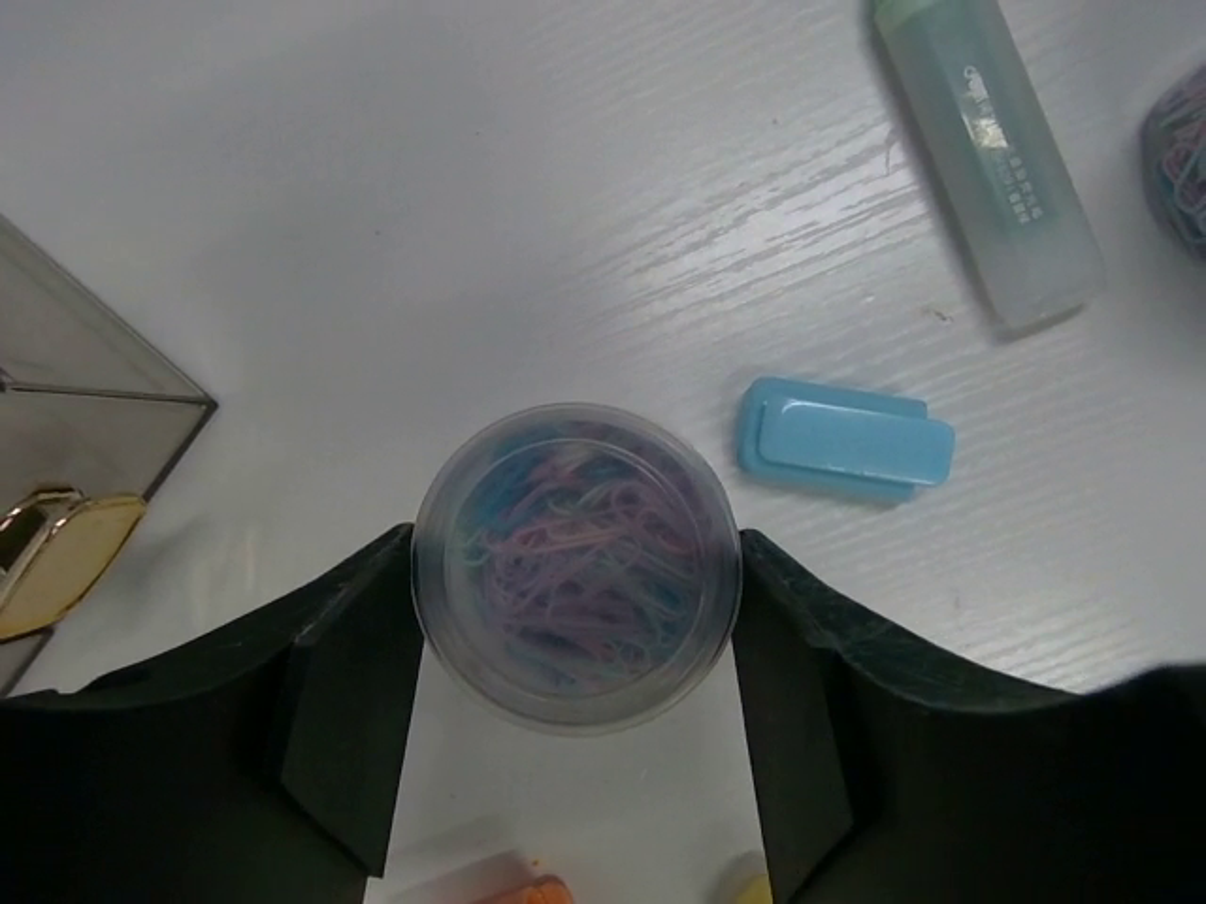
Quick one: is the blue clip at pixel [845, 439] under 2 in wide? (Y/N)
Y
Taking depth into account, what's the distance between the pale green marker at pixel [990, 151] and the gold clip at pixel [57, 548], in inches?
My estimate is 8.7 in.
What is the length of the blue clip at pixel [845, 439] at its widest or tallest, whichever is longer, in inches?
About 1.8 in.
